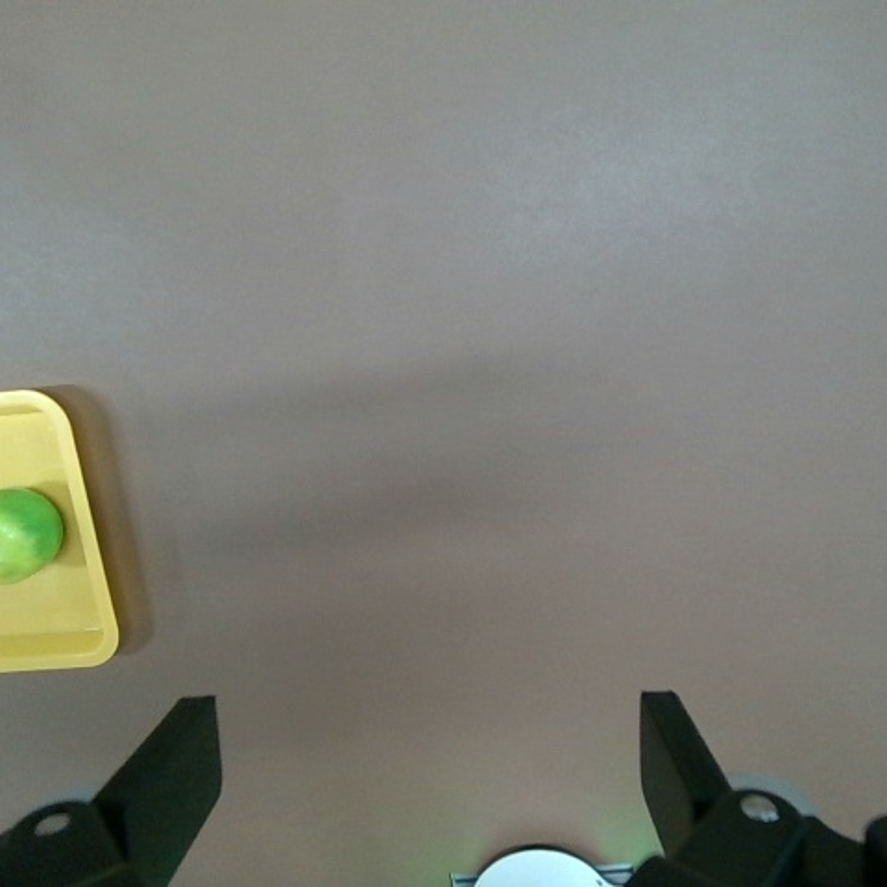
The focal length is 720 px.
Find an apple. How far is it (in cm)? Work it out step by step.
Pixel: (6, 534)
Edge pixels: (6, 488), (6, 583)
Size in pixels = 583 - 488 = 95 px
Physical size: about 8.0 cm
Distance from the camera = focal length * physical size / size in pixels = 720 * 8.0 / 95 = 60.6 cm
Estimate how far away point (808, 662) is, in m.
0.65
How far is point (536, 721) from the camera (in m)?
0.68
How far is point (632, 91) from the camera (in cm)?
54.7
